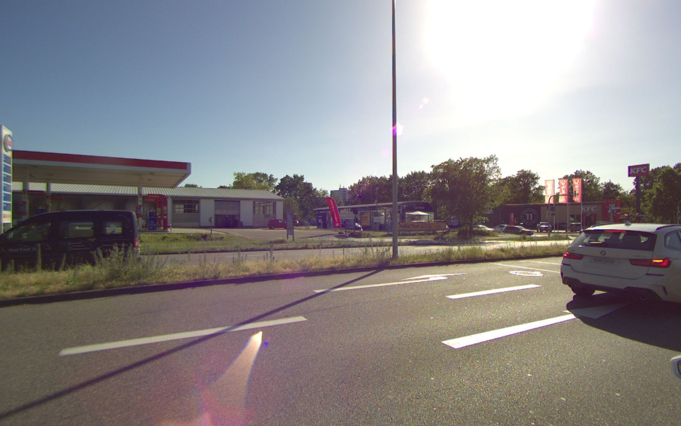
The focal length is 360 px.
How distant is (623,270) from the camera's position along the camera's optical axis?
5.73 meters

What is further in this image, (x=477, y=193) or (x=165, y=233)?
(x=477, y=193)

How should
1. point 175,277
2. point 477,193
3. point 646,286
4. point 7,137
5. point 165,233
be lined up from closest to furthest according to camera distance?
point 646,286, point 175,277, point 165,233, point 7,137, point 477,193

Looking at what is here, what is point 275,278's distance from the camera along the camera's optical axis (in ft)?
27.9

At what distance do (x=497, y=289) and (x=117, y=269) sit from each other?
7927 millimetres

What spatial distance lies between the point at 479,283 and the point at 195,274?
641 cm

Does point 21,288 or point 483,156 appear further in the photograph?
point 483,156

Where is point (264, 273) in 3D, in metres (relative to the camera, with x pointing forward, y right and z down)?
(8.50, -1.81, 1.39)

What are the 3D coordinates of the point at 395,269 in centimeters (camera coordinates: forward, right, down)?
(996, 153, 151)

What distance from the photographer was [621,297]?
6.77 metres

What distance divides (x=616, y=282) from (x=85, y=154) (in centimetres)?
3343

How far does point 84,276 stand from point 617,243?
967 cm

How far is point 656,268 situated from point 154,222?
11.1 meters

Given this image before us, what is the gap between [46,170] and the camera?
107ft

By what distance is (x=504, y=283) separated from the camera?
26.7 feet

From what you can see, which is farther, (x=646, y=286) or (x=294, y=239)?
(x=294, y=239)

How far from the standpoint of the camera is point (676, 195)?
63.4 m

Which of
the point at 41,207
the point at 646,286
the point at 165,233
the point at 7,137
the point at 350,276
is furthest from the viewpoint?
the point at 41,207

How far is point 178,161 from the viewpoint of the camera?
31.3 metres

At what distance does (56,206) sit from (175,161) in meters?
16.2

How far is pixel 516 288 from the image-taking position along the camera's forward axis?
750 centimetres

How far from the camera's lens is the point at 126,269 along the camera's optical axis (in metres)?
7.36

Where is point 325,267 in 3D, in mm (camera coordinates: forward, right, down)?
(9562, -405, 1397)
